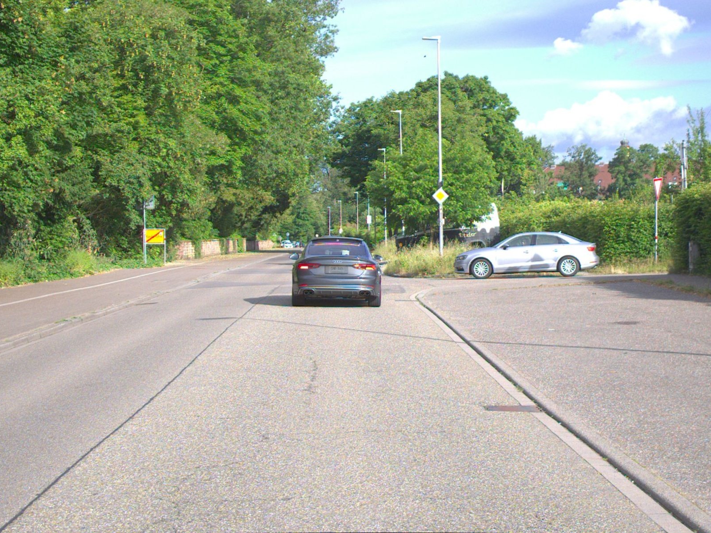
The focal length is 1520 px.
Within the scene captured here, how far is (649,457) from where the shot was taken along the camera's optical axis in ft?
35.6

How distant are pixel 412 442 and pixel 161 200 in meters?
55.7

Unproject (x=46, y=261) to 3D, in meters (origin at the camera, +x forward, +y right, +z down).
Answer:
(47.74, -9.65, -0.14)

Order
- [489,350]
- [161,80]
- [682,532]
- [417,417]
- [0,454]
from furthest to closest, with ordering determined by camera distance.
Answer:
1. [161,80]
2. [489,350]
3. [417,417]
4. [0,454]
5. [682,532]

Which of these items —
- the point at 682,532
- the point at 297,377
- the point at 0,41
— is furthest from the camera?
the point at 0,41

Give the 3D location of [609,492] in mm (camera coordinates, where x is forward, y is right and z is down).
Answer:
(9511, 1587, 1403)

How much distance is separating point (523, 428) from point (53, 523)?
5.29m

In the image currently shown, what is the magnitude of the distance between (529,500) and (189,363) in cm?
999

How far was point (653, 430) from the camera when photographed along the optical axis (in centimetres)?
1229

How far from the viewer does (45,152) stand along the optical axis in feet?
136

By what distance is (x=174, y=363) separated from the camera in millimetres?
18803

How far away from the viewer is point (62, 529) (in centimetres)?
823

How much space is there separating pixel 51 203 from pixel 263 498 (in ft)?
116

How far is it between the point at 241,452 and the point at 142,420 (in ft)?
7.65

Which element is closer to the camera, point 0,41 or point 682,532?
point 682,532

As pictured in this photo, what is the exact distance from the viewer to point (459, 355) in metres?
20.1

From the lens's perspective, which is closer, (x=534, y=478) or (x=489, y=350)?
(x=534, y=478)

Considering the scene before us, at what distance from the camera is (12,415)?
1400 cm

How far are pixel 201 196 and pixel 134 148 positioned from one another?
578 cm

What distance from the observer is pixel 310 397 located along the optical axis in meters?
14.8

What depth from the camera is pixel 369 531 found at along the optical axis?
8.08 m

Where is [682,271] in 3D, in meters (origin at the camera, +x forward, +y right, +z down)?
(40.06, 8.64, 0.12)

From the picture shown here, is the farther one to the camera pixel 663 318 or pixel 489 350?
pixel 663 318
